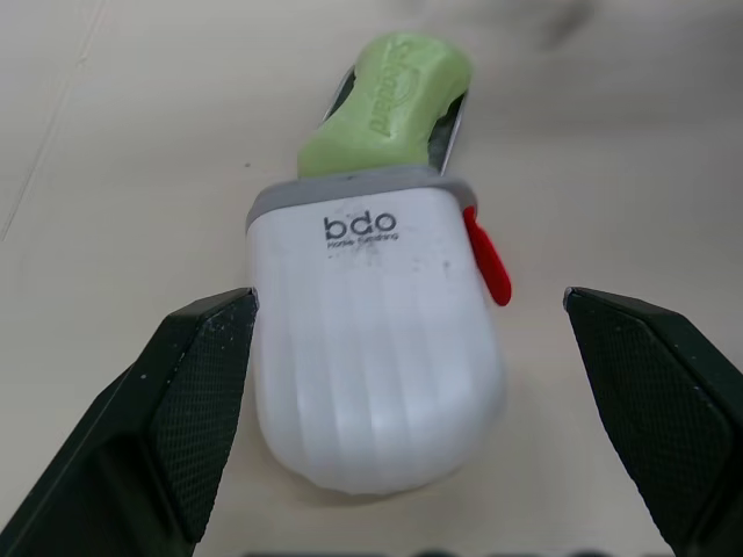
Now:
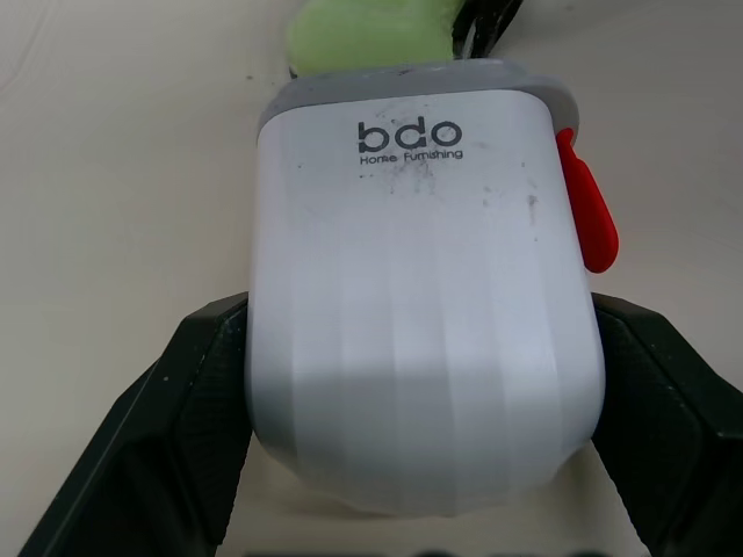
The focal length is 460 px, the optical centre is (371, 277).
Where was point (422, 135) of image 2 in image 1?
[369, 224]
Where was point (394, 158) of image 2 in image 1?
[351, 242]
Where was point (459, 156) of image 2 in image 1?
[395, 237]
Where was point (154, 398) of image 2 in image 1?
on the gripper
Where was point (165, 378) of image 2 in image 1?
on the gripper
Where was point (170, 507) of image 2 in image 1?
on the gripper
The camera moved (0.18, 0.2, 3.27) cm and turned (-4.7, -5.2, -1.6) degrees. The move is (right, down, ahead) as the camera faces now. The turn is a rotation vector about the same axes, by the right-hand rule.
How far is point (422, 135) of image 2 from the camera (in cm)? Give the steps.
In image 1: (369, 224)
Lens distortion: small
Corrected for the turn = (369, 224) rotated by (4.7, 5.2, 1.6) degrees = (413, 186)
Parallax in y = 186 − 135 = 51 px
Pixels from centre = 186 − 277 = -91 px
Depth = (focal length × move down − pixels from centre × move ahead) / parallax = (460 × 0.2 − (-91) × 3.27) / 51 = (92 − (-297.57)) / 51 = 389.57 / 51 = 7.6 cm
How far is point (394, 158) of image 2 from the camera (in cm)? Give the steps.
In image 1: (351, 242)
Lens distortion: small
Corrected for the turn = (351, 242) rotated by (4.7, 5.2, 1.6) degrees = (394, 204)
Parallax in y = 204 − 158 = 46 px
Pixels from centre = 204 − 277 = -73 px
Depth = (focal length × move down − pixels from centre × move ahead) / parallax = (460 × 0.2 − (-73) × 3.27) / 46 = (92 − (-238.71)) / 46 = 330.71 / 46 = 7.2 cm
